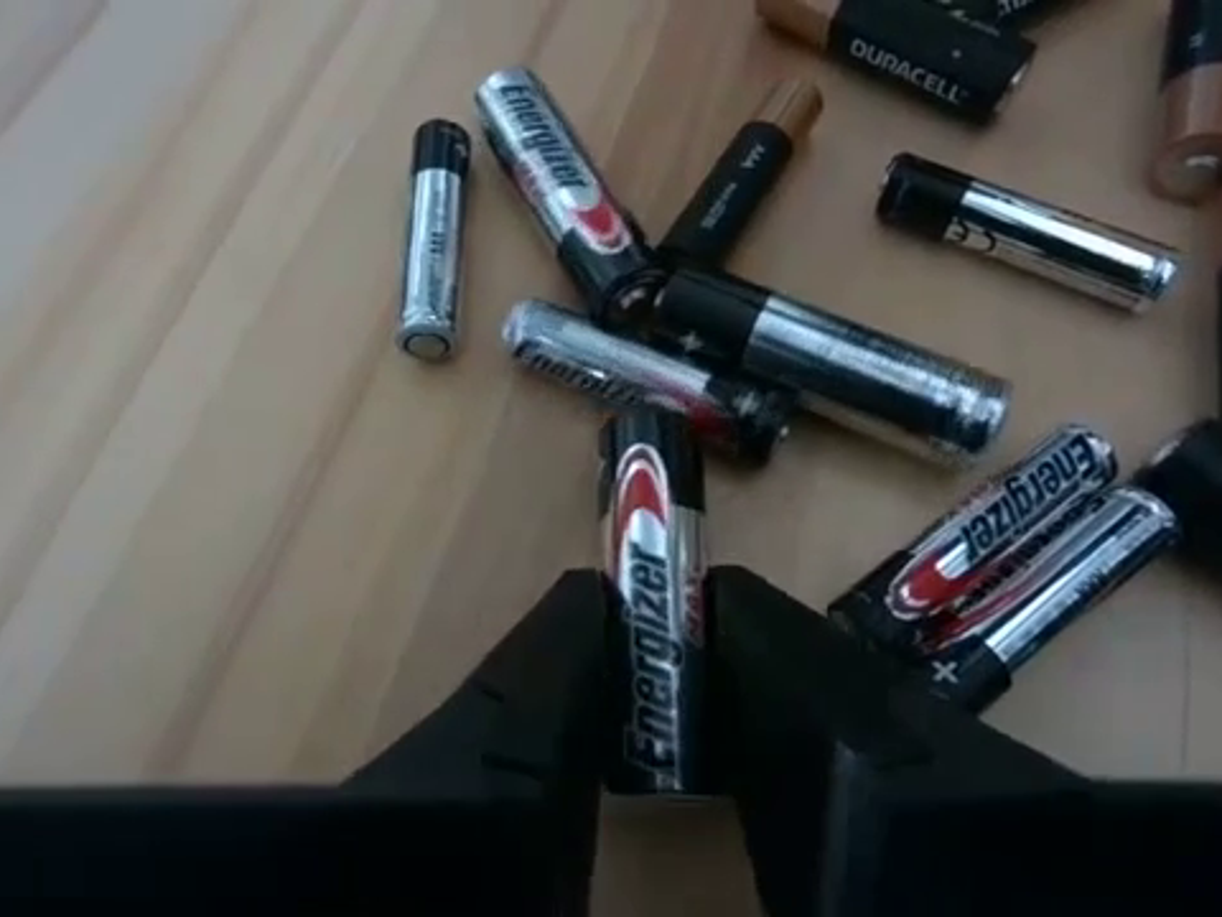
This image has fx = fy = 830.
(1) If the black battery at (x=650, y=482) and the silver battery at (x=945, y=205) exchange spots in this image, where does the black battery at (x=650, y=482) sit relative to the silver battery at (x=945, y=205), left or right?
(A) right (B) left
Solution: A
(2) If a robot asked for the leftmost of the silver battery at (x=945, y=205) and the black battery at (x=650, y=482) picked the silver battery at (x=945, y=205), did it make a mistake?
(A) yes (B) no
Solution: A
